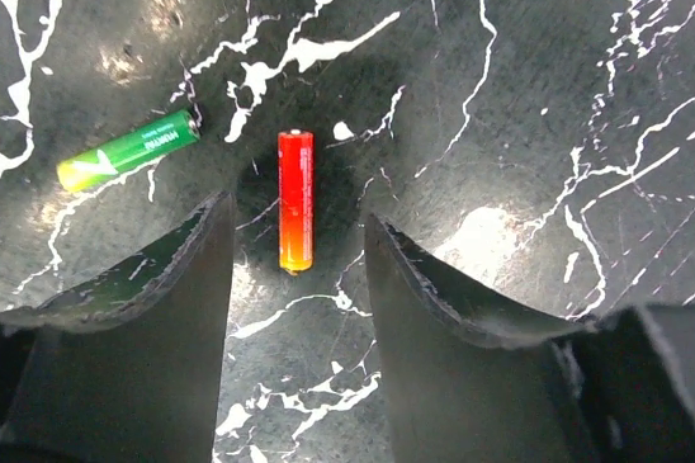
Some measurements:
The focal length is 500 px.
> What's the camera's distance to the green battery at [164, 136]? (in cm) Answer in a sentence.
The camera sees the green battery at [164, 136] at a depth of 14.6 centimetres.
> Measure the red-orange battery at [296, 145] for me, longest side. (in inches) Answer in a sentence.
The longest side of the red-orange battery at [296, 145] is approximately 1.8 inches.
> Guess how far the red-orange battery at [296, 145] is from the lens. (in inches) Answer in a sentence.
The red-orange battery at [296, 145] sits 5.8 inches from the camera.
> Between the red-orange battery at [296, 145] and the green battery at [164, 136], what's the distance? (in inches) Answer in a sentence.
As the crow flies, the red-orange battery at [296, 145] to the green battery at [164, 136] is 1.5 inches.
